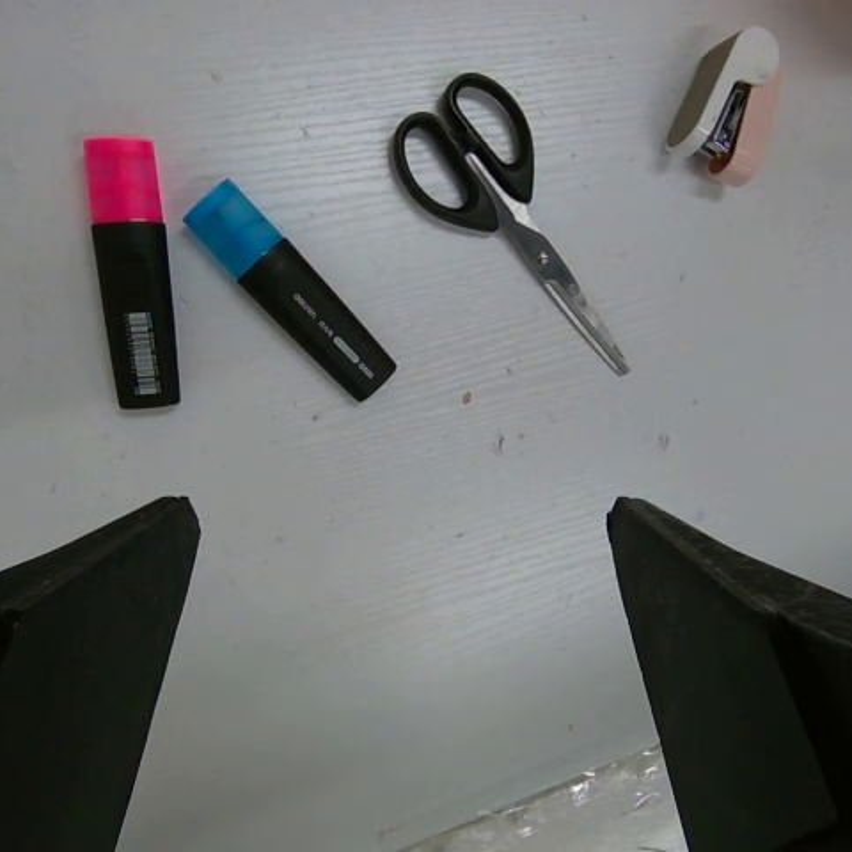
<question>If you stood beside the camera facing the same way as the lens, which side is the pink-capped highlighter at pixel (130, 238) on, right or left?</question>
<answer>left</answer>
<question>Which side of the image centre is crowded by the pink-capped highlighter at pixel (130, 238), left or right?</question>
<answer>left</answer>
